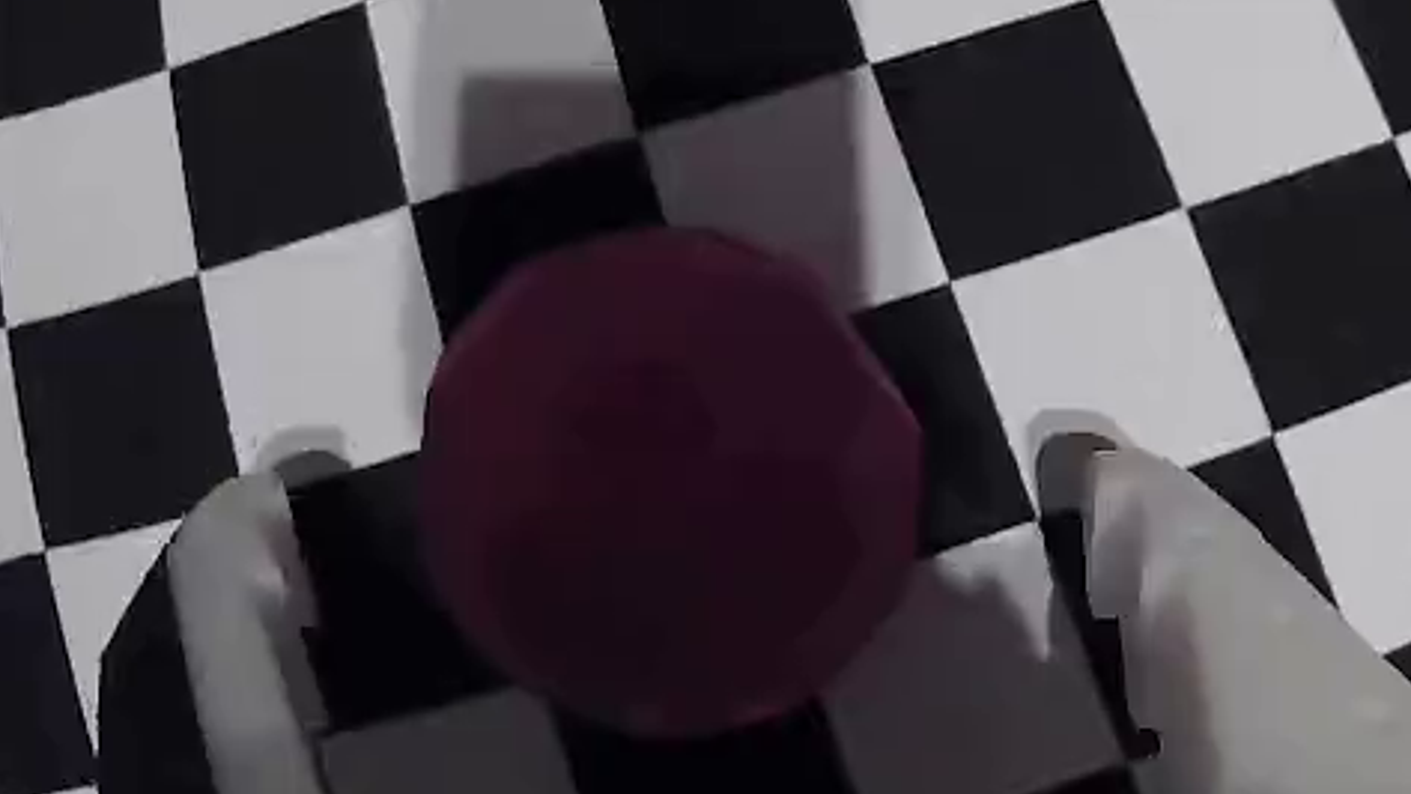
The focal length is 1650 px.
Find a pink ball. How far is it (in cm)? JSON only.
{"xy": [675, 473], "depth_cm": 9.4}
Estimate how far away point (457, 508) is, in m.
0.10
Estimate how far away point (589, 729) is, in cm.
11.8
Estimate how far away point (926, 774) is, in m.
0.12
